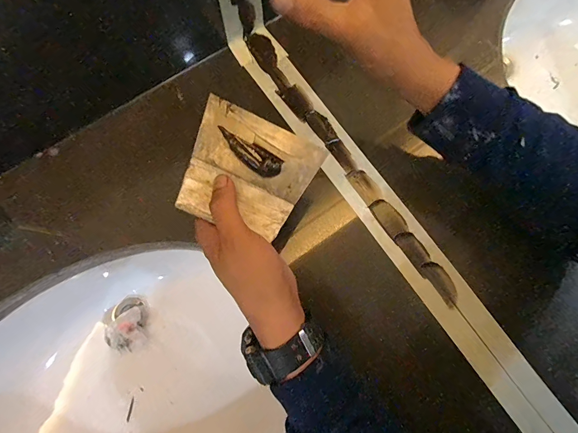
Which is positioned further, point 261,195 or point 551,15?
point 551,15

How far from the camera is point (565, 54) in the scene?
0.628 metres

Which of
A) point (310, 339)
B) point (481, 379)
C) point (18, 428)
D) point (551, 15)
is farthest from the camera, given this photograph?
point (551, 15)

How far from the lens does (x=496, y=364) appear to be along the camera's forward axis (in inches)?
13.56

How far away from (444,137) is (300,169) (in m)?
0.138

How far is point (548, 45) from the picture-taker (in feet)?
2.070

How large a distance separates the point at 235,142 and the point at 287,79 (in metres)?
0.173

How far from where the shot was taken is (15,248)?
37.4 cm

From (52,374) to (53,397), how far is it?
0.107ft

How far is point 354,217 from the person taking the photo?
1.231ft

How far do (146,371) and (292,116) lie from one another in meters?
0.429

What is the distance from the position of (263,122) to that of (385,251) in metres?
0.191

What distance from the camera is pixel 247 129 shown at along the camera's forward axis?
0.952 feet

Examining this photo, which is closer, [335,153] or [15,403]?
[335,153]

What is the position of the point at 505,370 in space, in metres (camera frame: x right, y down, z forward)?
(0.220, 0.156, 0.343)

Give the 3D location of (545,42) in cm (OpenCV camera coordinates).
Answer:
(47.9, -32.7, 63.1)

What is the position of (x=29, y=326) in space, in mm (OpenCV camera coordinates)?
(-366, 155, 477)

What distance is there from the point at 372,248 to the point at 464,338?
0.129 m

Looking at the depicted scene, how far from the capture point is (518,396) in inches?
13.29

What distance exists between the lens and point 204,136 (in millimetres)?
283

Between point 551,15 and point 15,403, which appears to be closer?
point 15,403

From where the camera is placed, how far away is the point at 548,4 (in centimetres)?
60.0

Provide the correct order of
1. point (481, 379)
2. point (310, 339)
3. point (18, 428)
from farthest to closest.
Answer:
point (18, 428) → point (481, 379) → point (310, 339)
